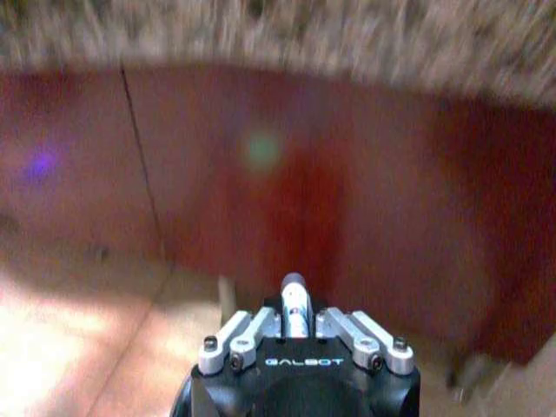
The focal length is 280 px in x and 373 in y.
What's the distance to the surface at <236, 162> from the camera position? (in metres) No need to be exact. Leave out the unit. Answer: 0.45
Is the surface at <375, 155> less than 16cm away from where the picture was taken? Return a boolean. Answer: false
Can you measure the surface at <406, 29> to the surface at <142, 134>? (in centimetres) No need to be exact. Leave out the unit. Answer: 41
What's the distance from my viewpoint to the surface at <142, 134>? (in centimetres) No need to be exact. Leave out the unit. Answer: 48
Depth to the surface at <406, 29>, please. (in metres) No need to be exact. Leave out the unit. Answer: 0.30
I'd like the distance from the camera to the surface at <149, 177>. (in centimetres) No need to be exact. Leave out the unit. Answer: 52
